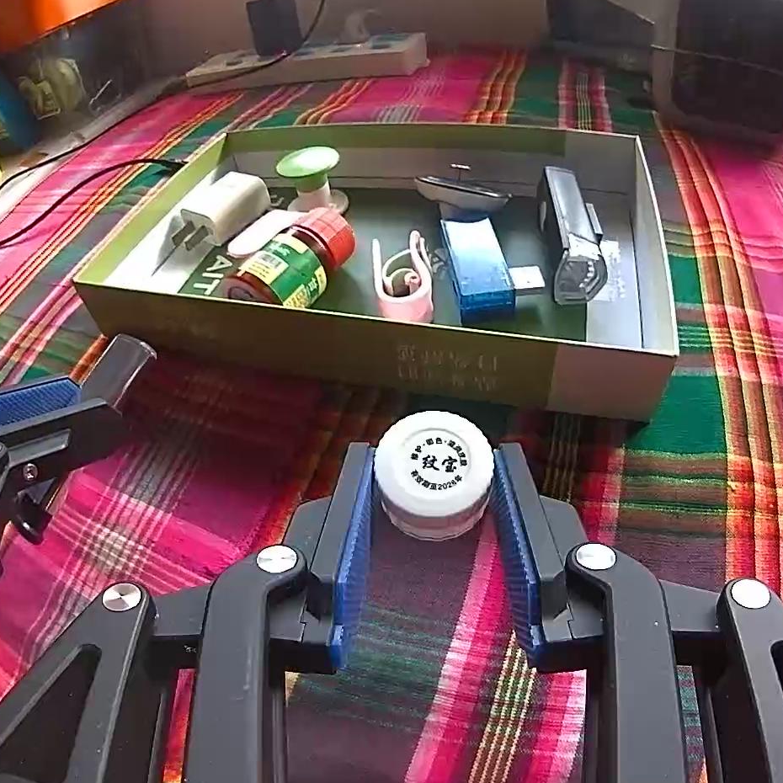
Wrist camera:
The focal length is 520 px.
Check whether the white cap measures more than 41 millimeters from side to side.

No

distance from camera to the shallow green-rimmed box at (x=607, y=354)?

146 millimeters

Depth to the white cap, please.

112 millimeters

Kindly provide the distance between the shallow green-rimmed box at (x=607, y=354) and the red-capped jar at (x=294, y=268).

118 millimeters

